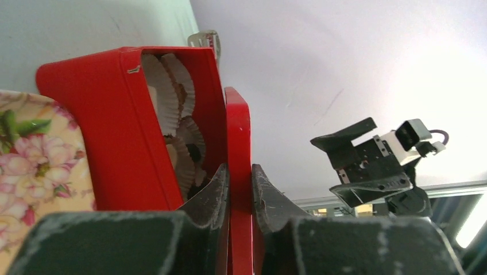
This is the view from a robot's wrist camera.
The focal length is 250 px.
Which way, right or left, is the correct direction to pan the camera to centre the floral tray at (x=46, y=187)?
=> left
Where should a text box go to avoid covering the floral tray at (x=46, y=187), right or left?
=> right
